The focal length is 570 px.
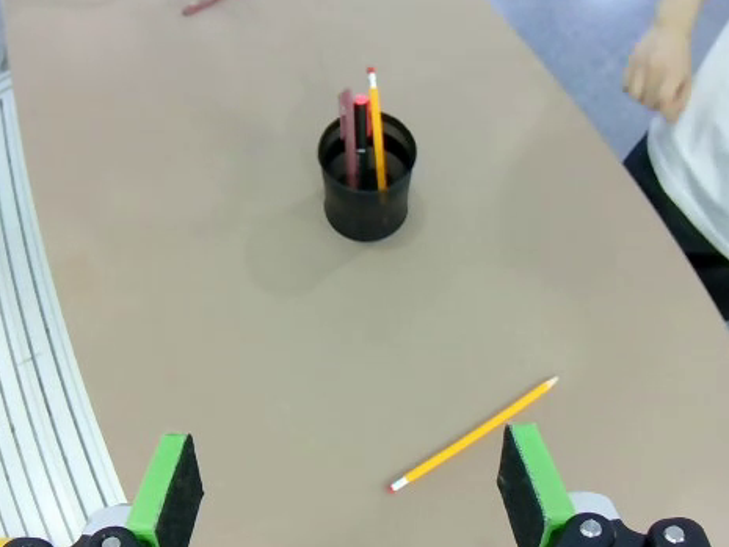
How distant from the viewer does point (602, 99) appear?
1.77 metres

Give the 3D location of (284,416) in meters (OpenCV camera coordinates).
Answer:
(-0.070, 0.125, 0.485)

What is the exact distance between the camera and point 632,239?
54.9 cm

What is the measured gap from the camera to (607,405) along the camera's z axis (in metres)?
0.49

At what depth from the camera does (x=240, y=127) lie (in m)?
0.59

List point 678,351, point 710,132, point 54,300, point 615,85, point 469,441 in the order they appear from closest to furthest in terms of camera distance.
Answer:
point 469,441, point 678,351, point 710,132, point 54,300, point 615,85

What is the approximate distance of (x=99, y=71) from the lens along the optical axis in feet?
2.06

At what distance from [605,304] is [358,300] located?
242 mm

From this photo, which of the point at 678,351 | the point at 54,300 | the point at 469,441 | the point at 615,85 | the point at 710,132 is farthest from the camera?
the point at 615,85

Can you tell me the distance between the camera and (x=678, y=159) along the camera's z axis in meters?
0.67

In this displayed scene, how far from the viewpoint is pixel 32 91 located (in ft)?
2.03

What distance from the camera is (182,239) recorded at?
54.6cm

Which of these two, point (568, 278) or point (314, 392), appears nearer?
point (314, 392)

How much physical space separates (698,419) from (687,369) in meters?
0.05

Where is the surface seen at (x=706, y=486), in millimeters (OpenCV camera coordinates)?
(334, 204, 457)

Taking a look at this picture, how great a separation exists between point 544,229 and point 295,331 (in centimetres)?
26.5

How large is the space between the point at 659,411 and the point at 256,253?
41.9 centimetres

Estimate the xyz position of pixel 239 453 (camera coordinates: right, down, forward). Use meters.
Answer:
(-0.109, 0.157, 0.472)

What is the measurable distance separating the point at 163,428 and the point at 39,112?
0.43m

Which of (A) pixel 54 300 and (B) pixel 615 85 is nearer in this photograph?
(A) pixel 54 300

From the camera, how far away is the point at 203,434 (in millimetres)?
478

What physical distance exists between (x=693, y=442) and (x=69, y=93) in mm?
800

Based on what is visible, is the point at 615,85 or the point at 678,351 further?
the point at 615,85
